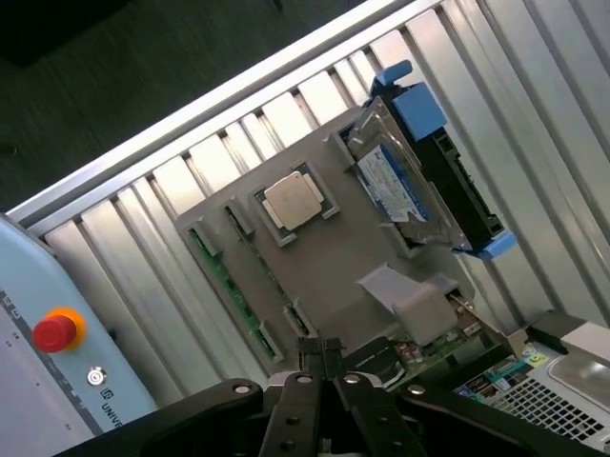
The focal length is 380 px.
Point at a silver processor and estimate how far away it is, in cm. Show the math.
Position in the image: (294, 200)
Edges: (270, 216), (315, 186)
Apparent size = √((315 - 270)² + (216 - 186)²) = 54 px
Actual size ≈ 4.9 cm
Depth = focal length · actual size / apparent size = 380 · 4.9 / 54 = 34.5 cm
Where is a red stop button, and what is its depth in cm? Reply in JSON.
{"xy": [53, 331], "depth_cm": 29.9}
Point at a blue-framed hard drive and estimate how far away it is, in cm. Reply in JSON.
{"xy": [400, 182], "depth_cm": 24.8}
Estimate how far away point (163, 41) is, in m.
1.179
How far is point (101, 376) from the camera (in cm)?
32.1
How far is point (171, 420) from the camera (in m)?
0.084
